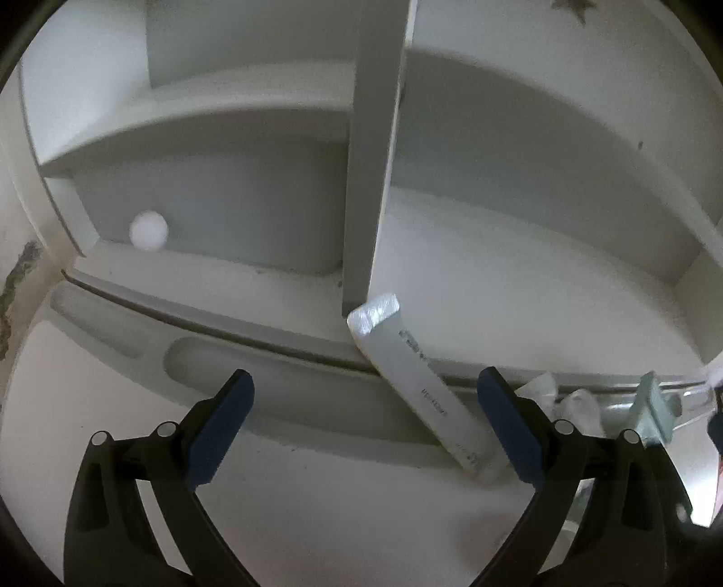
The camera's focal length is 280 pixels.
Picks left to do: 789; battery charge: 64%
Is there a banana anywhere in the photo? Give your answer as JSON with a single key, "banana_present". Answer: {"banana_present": false}
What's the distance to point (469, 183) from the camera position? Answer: Approximately 0.213 m.
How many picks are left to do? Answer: 789 picks
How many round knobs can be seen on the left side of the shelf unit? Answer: Just one
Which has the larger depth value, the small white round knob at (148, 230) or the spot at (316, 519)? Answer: The small white round knob.
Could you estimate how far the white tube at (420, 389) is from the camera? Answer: Approximately 0.104 m.
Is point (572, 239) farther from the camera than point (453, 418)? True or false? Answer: True.
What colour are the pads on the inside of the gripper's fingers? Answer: The pads are dark blue.
